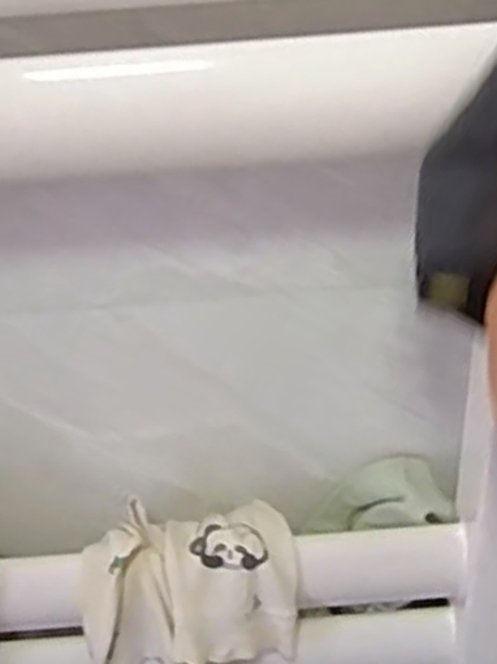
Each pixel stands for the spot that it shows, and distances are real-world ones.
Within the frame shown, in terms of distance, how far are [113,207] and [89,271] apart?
3.5cm

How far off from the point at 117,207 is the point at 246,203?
0.210ft

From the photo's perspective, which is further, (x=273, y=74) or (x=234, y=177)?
(x=234, y=177)

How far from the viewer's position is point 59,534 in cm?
53.5

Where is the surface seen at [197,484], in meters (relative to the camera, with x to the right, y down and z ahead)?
(-0.031, 0.091, 0.537)

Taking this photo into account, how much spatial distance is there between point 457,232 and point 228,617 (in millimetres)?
240

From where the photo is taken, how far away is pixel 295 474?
53.9cm

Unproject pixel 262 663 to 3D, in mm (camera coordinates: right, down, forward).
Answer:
(8, 194, 520)

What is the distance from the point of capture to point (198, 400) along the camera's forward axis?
20.69 inches

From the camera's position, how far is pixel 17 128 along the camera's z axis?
371 millimetres

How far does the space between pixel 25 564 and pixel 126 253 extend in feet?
0.598

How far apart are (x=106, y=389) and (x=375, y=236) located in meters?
0.171

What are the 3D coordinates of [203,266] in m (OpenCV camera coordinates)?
(-0.023, -0.034, 0.470)

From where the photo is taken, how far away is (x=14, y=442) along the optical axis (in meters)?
0.509

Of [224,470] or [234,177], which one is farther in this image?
[224,470]

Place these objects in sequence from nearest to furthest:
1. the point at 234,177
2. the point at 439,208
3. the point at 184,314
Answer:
the point at 439,208 < the point at 234,177 < the point at 184,314

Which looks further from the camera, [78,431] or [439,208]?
[78,431]

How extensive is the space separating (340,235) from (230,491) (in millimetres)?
173

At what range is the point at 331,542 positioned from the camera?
49.8cm

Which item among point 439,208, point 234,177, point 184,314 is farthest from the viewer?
point 184,314

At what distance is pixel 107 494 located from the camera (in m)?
0.531

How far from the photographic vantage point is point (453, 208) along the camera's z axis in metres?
0.359

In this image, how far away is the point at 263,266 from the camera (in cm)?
47.0
